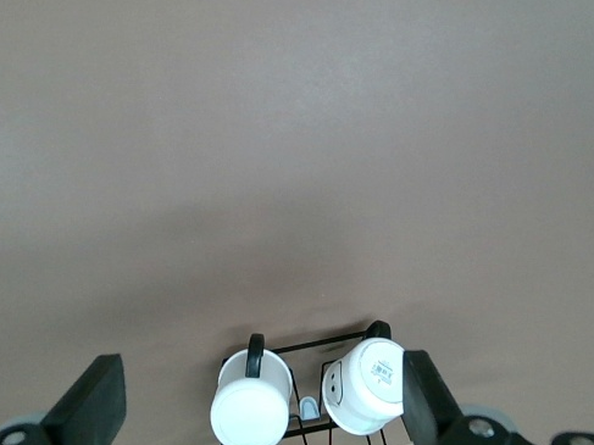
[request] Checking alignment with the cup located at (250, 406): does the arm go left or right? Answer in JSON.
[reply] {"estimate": "left"}
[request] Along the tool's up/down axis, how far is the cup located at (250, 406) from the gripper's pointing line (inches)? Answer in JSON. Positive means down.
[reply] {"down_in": 8.7}
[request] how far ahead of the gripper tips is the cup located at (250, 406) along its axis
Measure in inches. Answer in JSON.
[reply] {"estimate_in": 13.0}
